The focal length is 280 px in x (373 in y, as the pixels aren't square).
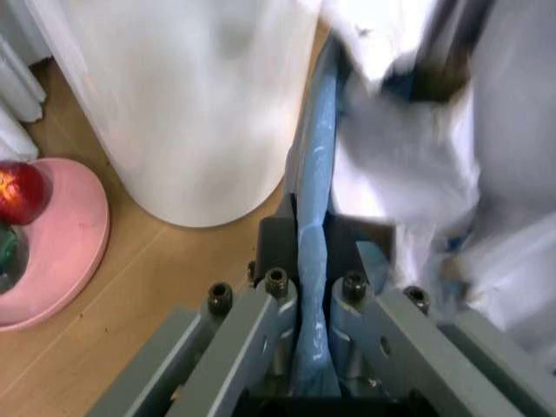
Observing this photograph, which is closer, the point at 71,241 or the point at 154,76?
the point at 154,76

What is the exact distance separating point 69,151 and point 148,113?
0.31 metres

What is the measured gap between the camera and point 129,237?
1.545 ft

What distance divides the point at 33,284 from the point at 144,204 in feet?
0.59

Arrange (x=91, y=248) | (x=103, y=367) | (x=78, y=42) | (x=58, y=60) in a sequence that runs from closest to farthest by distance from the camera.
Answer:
1. (x=78, y=42)
2. (x=58, y=60)
3. (x=103, y=367)
4. (x=91, y=248)

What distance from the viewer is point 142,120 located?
335 millimetres

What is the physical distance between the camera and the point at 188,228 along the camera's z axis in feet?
1.60

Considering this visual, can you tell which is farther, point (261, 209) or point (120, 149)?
point (261, 209)

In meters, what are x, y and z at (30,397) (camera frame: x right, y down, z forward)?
(-0.327, 0.187, 0.373)

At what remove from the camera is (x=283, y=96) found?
37.8 centimetres

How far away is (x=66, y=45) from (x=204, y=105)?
148 millimetres

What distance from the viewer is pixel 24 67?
1.677 feet

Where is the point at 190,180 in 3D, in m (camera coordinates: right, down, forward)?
(-0.122, -0.031, 0.402)

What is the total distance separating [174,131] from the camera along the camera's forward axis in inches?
13.42

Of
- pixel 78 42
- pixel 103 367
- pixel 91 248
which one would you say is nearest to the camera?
pixel 78 42

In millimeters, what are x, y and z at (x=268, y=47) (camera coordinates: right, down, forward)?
(-9, -130, 301)

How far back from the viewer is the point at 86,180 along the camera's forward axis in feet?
1.58

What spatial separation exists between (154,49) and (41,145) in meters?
0.42

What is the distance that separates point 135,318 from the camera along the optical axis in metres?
0.42

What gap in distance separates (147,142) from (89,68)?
0.08 m

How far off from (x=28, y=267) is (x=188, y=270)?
0.798 feet

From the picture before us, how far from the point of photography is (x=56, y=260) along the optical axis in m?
0.44

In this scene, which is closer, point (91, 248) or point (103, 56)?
point (103, 56)
